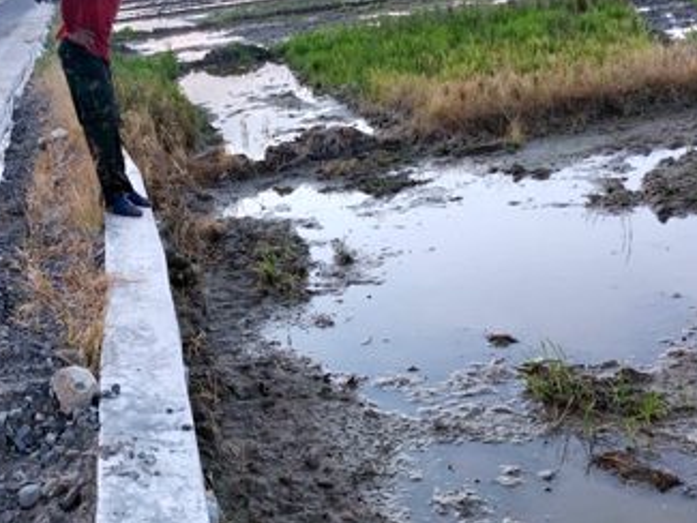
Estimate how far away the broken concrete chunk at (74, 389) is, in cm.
334.4
